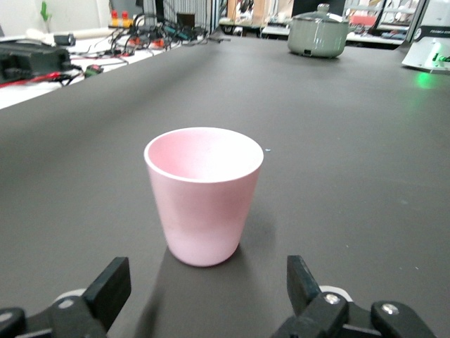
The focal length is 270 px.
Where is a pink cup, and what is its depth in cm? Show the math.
Location: (204, 169)
Edge pixels: (196, 127), (229, 256)
Size in pixels = √((229 - 196)² + (256 - 127)²) = 133 px
True size ≈ 10.0 cm
Depth = focal length · true size / size in pixels = 270 · 10.0 / 133 = 20.3 cm
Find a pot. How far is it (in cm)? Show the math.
Location: (318, 34)
Edge pixels: (290, 25), (347, 35)
Size in pixels = √((347 - 290)² + (35 - 25)²) = 58 px
True size ≈ 23.9 cm
Depth = focal length · true size / size in pixels = 270 · 23.9 / 58 = 111.3 cm
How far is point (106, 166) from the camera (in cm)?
30.7
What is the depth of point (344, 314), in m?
0.099
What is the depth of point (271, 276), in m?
0.194
